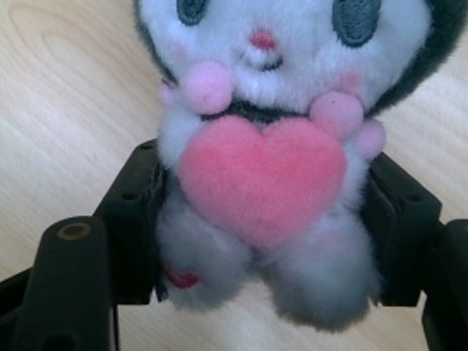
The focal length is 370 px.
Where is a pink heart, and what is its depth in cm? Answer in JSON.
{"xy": [261, 177], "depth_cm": 5.9}
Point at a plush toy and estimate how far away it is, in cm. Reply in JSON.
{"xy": [295, 36], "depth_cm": 5.8}
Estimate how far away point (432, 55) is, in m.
0.061
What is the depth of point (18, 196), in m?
0.189
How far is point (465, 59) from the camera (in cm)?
18.0
